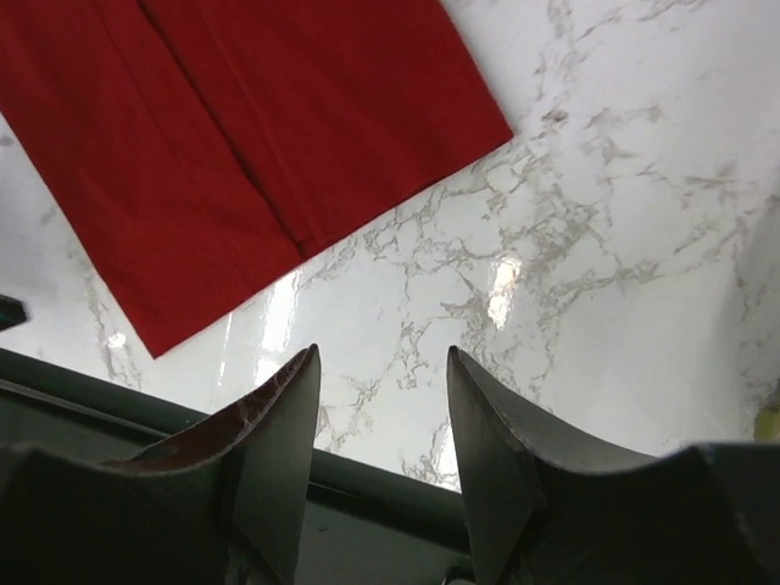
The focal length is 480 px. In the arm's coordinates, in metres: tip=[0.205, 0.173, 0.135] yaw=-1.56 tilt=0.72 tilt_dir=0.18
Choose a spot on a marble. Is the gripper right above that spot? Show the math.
Marble: at (597, 261)
Where the gripper would land: (416, 293)
Error right in the image ≈ 0.100 m
Error up in the image ≈ 0.020 m
Image right, in the arm's axes = (cos(yaw), sin(yaw)) = (cos(-1.56), sin(-1.56)) = (0.011, -1.000)
Image up, in the arm's axes = (-sin(yaw), cos(yaw)) = (1.000, 0.011)
Move = error right × image right + error up × image up = 0.100 × (0.011, -1.000) + 0.020 × (1.000, 0.011) = (0.021, -0.100) m
Target = tip + move = (0.205, 0.173) + (0.021, -0.100) = (0.226, 0.073) m
Length of the move = √(0.021² + (-0.100)²) = 0.102 m
Lined up (within 0.02 m)? 0.102 ≥ 0.02, so no
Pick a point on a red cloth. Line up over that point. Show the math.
Red cloth: at (210, 139)
Where the gripper would land: (416, 293)
Error right in the image ≈ -0.122 m
Error up in the image ≈ 0.091 m
Image right, in the arm's axes = (cos(yaw), sin(yaw)) = (cos(-1.56), sin(-1.56)) = (0.011, -1.000)
Image up, in the arm's axes = (-sin(yaw), cos(yaw)) = (1.000, 0.011)
Move = error right × image right + error up × image up = -0.122 × (0.011, -1.000) + 0.091 × (1.000, 0.011) = (0.090, 0.123) m
Target = tip + move = (0.205, 0.173) + (0.090, 0.123) = (0.295, 0.296) m
Length of the move = √(0.090² + 0.123²) = 0.152 m
Already lined up (within 0.02 m)? 0.152 ≥ 0.02, so no
